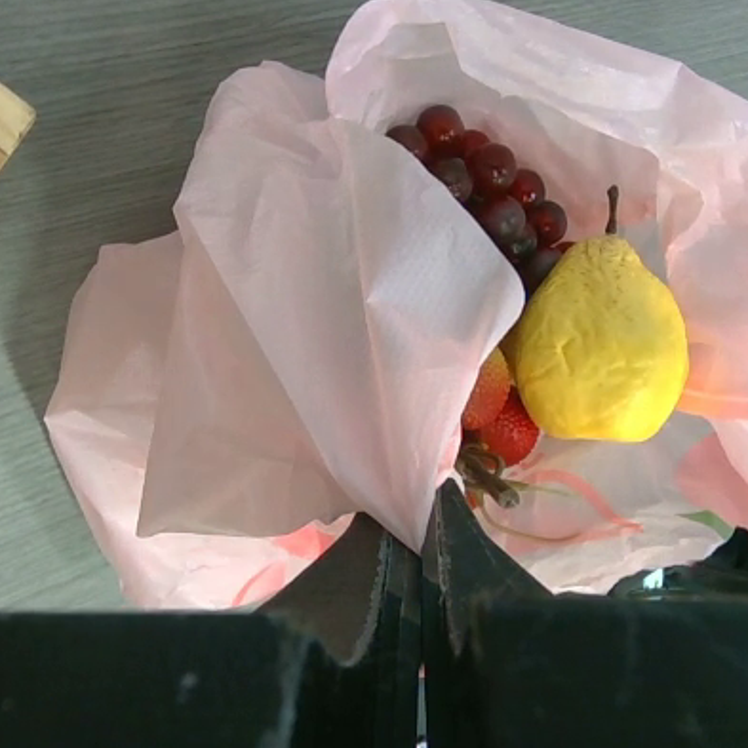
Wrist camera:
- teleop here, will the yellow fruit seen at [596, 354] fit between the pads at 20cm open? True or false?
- true
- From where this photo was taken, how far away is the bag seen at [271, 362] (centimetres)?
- The bag seen at [271, 362] sits about 14.1cm away.
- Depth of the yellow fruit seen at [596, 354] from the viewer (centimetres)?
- The depth is 29.4cm.
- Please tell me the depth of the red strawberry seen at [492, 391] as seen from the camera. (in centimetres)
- 30.8cm.
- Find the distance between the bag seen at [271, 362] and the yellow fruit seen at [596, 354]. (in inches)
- Straight line: 7.1in.
